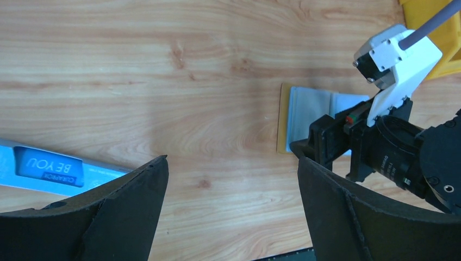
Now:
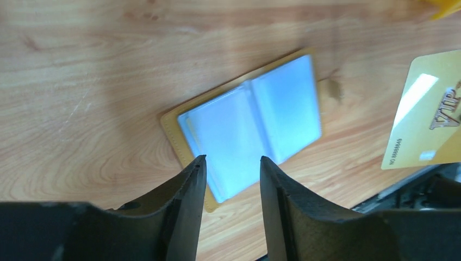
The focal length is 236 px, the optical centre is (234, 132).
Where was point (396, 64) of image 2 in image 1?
hidden
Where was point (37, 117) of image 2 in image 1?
[185, 110]
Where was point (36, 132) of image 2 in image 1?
[183, 117]
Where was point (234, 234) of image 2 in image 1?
[279, 218]
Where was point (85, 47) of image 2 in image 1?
[212, 80]
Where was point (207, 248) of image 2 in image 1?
[259, 223]
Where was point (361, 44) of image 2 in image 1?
[373, 93]
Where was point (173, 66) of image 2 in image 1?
[251, 94]
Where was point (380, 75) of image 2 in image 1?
hidden
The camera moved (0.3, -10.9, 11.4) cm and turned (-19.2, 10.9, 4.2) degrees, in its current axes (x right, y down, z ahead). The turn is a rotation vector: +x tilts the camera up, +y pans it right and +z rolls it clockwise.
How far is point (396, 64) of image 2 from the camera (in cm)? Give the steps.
Match in image 1: hidden, so can't triangulate
Depth ≈ 30.7 cm
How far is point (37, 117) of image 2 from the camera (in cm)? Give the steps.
Match in image 1: (185, 110)
Lens distortion: small
Corrected for the turn = (185, 110) rotated by (19.2, -10.9, -4.2) degrees = (123, 26)
Shift in y = 26 - 117 = -91 px
Pixels from centre = 26 - 132 = -106 px
Depth = (focal length * move down - pixels from centre * move ahead) / shift = (236 * (-10.9) - (-106) * 11.4) / (-91) = (-2572.4 - (-1208.4)) / (-91) = -1364 / (-91) = 15.0 cm
